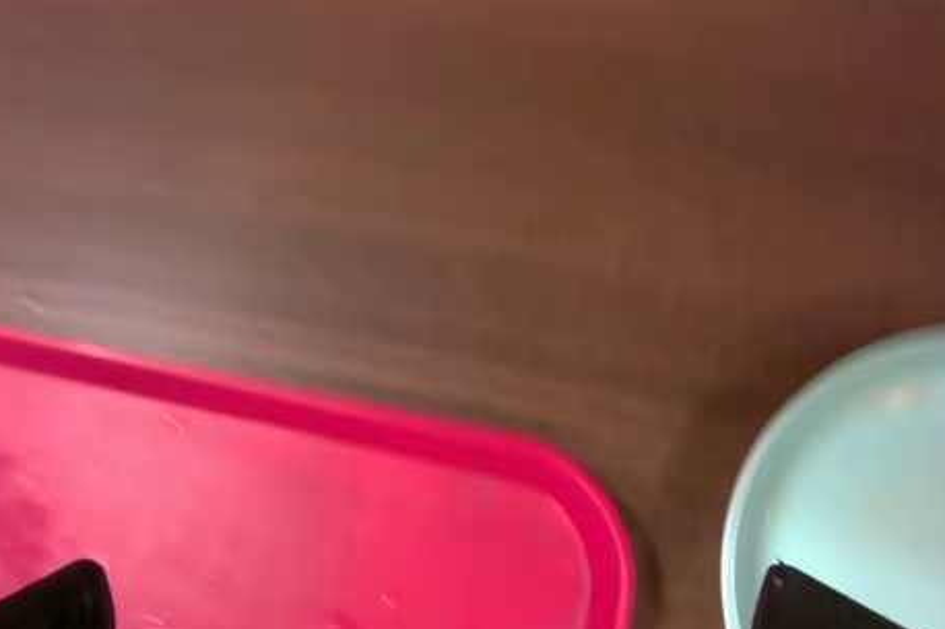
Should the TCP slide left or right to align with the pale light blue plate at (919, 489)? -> For the pale light blue plate, it's right.
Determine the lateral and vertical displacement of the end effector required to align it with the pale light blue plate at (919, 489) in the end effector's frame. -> It's 17.4cm right and 7.4cm down in the gripper's frame.
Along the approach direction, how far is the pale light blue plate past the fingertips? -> Roughly 12.6cm ahead of the tips.
